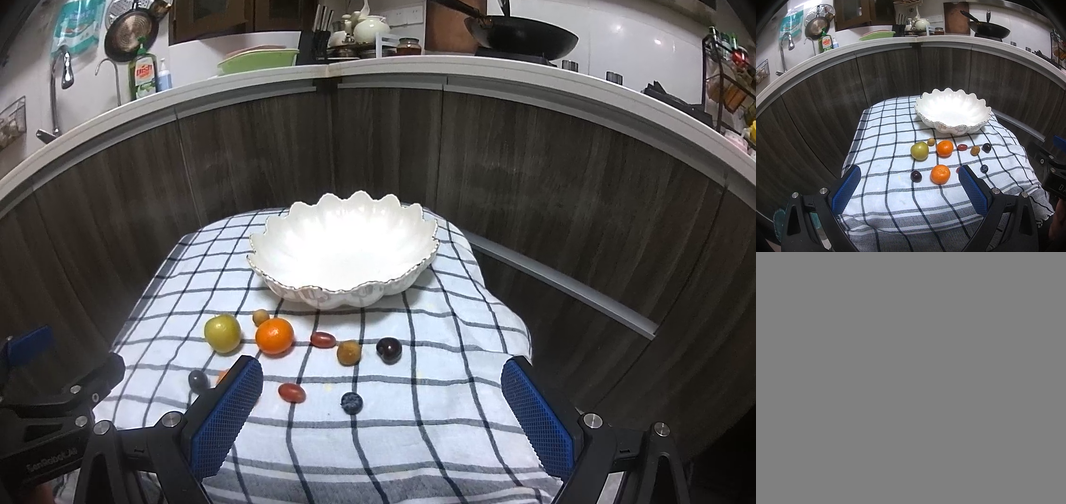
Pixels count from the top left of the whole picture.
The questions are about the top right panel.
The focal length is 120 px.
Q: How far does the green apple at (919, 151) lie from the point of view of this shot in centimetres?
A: 29.0 centimetres
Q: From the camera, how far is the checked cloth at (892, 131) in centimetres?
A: 41.3 centimetres
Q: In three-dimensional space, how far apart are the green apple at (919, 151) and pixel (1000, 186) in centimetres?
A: 23.3 centimetres
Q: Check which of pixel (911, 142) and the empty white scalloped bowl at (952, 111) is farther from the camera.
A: The empty white scalloped bowl at (952, 111)
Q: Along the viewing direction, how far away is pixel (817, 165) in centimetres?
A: 49.7 centimetres
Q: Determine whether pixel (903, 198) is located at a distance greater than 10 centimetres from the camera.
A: Yes
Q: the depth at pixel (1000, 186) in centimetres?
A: 20.5 centimetres
